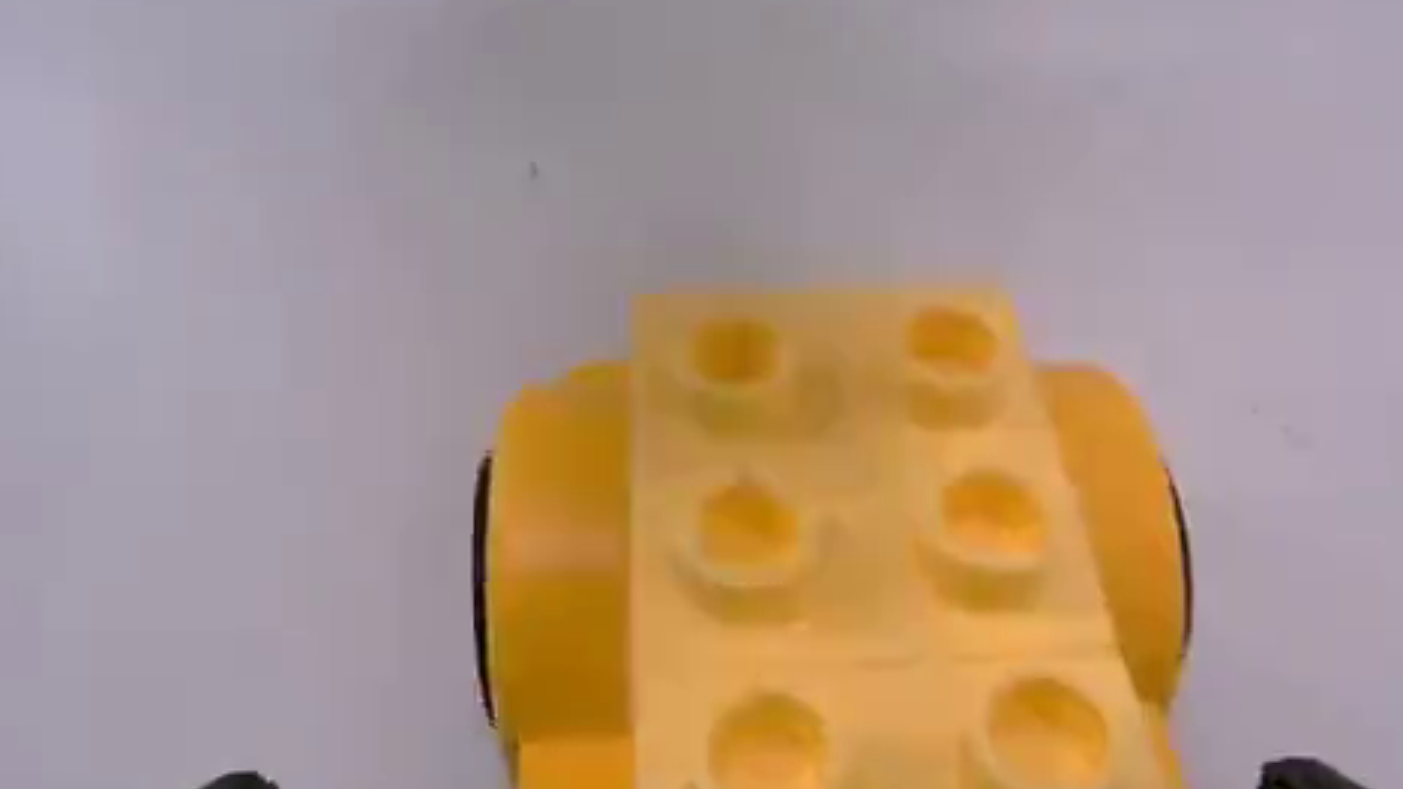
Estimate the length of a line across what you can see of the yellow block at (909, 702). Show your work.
Actual span ≈ 3.1 cm
Endpoints: (637, 706), (1137, 699)
Span in the image = √((1137 − 637)² + (706 − 699)²) = 500 px
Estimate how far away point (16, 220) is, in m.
0.167
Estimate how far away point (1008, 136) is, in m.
0.187
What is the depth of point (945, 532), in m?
0.082
